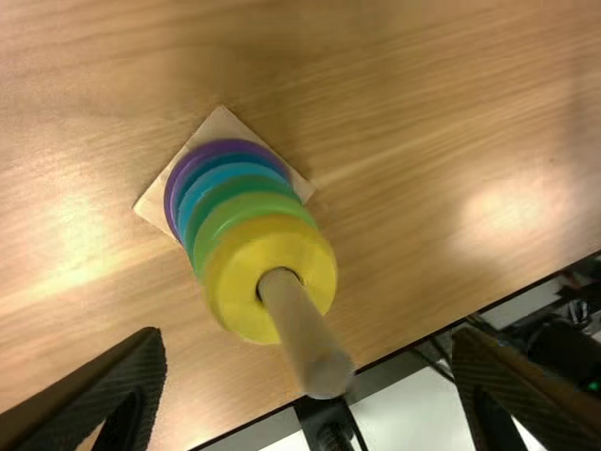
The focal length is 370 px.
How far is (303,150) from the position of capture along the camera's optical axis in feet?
0.865

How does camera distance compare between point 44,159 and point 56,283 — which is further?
point 56,283

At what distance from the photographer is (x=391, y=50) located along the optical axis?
0.857 ft

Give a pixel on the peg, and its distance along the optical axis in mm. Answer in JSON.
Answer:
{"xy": [305, 340], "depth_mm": 97}

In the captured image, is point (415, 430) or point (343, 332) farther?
point (415, 430)

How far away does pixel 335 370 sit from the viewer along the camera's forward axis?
0.293ft

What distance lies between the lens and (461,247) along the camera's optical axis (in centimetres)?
33.9

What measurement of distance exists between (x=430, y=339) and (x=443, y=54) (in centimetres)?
27.7

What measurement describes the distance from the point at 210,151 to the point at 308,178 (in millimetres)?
89

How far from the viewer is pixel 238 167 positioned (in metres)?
0.177

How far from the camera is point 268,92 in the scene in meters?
0.244

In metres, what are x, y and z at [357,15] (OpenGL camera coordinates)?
(0.038, 0.141, -0.247)

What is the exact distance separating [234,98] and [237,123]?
0.025 m

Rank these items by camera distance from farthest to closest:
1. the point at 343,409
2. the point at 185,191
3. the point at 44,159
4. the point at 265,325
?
1. the point at 343,409
2. the point at 44,159
3. the point at 185,191
4. the point at 265,325

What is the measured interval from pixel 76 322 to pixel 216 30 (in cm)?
21.2

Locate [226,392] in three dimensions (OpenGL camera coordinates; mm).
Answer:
(-62, -139, -308)

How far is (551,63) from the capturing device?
0.307 meters

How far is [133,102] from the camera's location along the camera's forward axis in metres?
0.222

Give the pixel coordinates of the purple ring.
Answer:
(225, 145)
